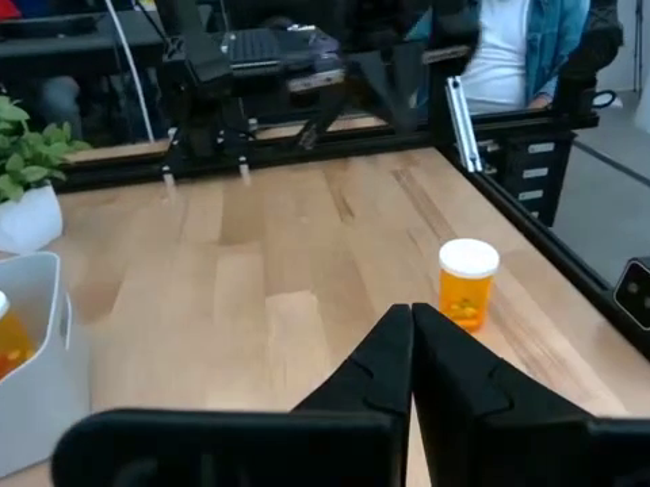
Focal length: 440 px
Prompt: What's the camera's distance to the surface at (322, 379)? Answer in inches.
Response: 12.8 inches

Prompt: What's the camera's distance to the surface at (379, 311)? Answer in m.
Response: 0.381 meters

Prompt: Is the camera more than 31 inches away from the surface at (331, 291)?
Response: nope

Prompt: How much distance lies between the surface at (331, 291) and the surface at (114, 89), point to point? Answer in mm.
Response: 794 millimeters

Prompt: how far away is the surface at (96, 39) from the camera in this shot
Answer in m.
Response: 0.885 meters

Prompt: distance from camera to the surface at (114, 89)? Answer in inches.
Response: 37.5 inches

